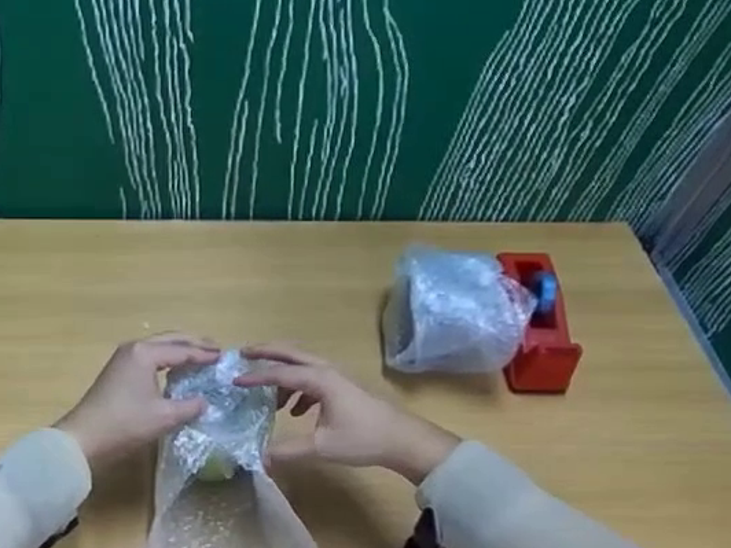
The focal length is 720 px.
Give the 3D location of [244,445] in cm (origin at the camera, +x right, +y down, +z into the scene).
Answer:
(-9.5, 13.8, 57.7)

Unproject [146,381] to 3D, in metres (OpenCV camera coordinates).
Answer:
(-0.174, 0.086, 0.563)

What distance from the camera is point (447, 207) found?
1.017 m

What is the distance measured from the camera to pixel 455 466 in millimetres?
552

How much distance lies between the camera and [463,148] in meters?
0.950

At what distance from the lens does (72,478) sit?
49.9cm

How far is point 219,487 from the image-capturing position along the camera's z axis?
679mm

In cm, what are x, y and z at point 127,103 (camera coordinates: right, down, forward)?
(-26.4, -19.6, 80.0)

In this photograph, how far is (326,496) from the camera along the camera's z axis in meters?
0.691

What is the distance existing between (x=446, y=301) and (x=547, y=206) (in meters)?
0.348

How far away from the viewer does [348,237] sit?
3.160 ft

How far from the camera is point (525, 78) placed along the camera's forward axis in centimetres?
89.7

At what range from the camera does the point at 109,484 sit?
658 millimetres
